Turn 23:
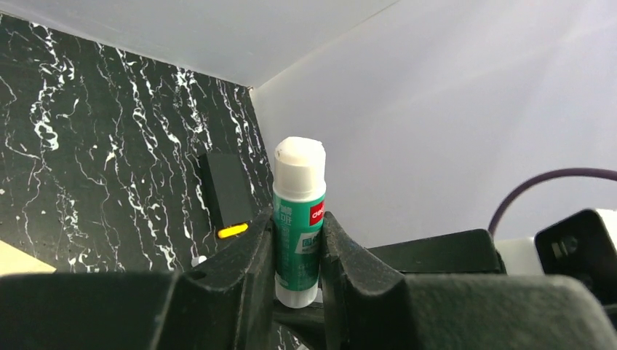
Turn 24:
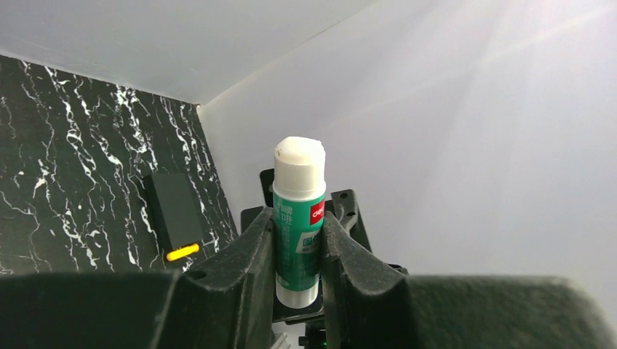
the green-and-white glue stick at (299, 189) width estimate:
18 millimetres
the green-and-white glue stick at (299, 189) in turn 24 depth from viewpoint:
107 millimetres
